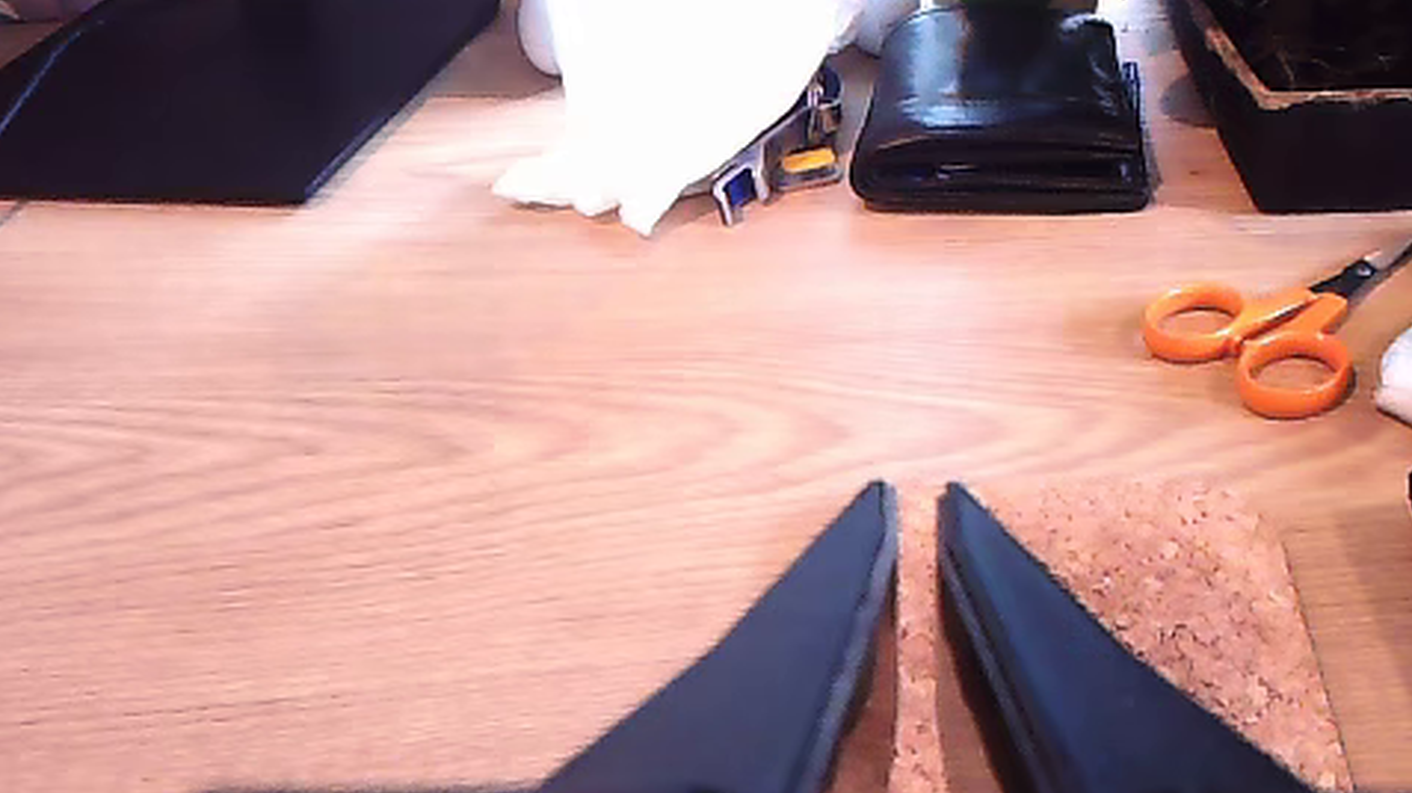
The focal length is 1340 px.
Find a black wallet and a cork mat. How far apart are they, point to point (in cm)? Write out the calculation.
Black wallet: pixel (999, 110), depth ≈ 43.1 cm
Cork mat: pixel (1170, 605), depth ≈ 27.9 cm
Gap across the image ≈ 11.9 cm
Depth gap = 43.1 - 27.9 = 15.2 cm
Distance = √(gap across the image² + depth gap²) = √(11.9² + 15.2²) = 19.3 cm
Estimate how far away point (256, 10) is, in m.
0.578
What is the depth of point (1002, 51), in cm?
46.8
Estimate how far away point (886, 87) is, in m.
0.457
